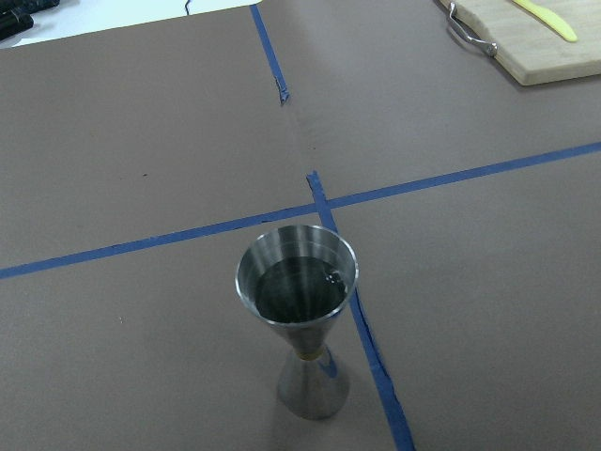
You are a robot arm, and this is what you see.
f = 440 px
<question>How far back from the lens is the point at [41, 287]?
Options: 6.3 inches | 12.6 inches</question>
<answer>12.6 inches</answer>
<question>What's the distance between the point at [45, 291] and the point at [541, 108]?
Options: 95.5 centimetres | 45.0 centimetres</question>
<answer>45.0 centimetres</answer>
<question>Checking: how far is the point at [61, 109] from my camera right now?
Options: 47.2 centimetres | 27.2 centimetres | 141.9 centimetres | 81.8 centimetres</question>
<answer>47.2 centimetres</answer>
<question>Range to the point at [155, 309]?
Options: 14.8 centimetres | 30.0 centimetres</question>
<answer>30.0 centimetres</answer>
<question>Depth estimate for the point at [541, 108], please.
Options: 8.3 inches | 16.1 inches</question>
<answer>16.1 inches</answer>
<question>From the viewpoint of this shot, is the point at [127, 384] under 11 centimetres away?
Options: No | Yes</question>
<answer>No</answer>
